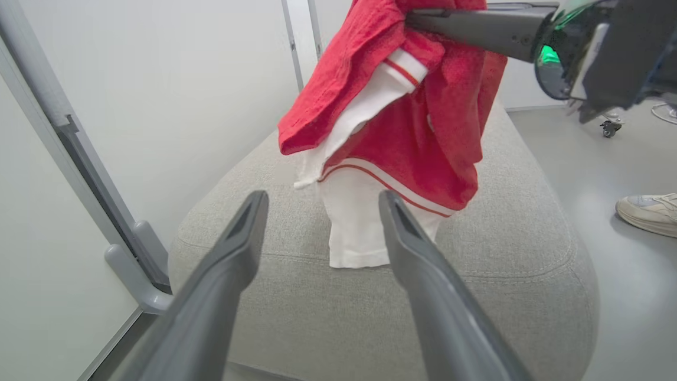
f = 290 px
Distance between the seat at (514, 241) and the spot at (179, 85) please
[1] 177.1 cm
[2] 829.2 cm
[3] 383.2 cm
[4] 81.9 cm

[4] 81.9 cm

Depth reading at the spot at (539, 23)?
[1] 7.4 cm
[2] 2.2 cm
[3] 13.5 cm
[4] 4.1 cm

[3] 13.5 cm

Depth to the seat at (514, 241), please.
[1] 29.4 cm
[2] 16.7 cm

[1] 29.4 cm

